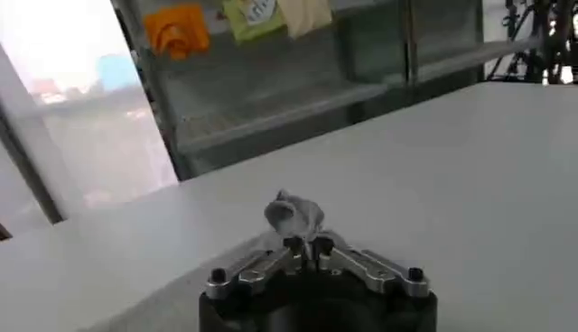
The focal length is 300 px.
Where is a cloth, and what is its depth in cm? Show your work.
Pixel: (177, 32)
Endpoints: (150, 41), (205, 24)
Span in pixels = sqrt((205 - 150)^2 + (41 - 24)^2) = 58 px
Real span ≈ 17.9 cm
Depth = focal length * real span / span in pixels = 300 * 17.9 / 58 = 92.6 cm
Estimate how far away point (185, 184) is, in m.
0.524
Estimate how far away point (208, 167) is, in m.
1.453
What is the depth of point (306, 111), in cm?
115.2
